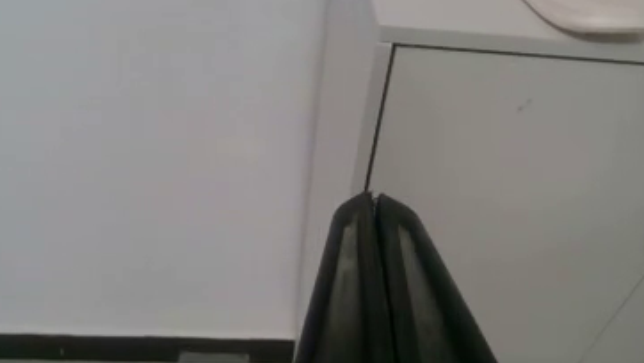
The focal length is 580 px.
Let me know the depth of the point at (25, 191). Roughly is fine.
76 centimeters from the camera.
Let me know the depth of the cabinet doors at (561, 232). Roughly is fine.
44 centimeters from the camera.
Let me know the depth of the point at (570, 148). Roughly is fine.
39 centimeters from the camera.
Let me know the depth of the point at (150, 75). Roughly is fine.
67 centimeters from the camera.
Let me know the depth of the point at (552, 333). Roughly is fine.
53 centimeters from the camera.
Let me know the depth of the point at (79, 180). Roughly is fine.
75 centimeters from the camera.
